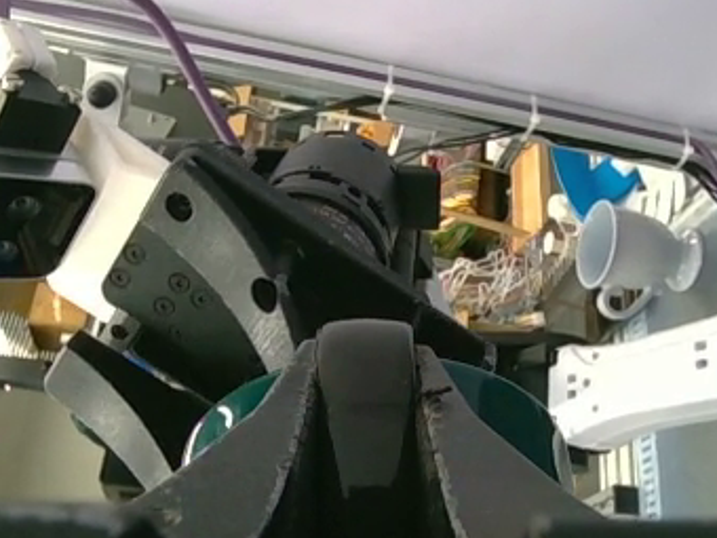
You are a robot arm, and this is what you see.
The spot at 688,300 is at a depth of 79 cm.
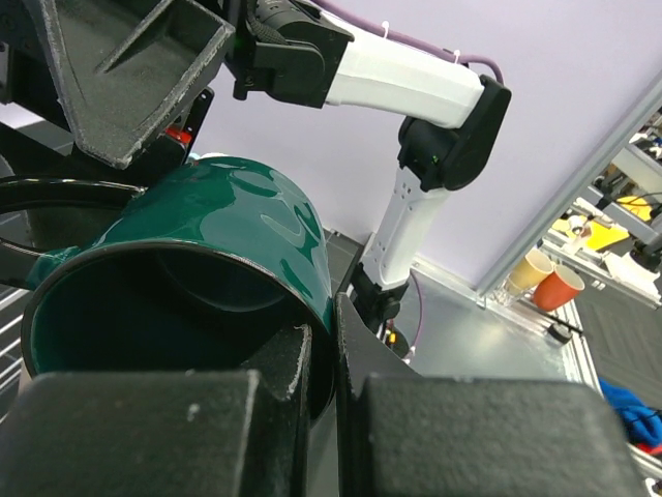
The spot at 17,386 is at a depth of 46 cm.
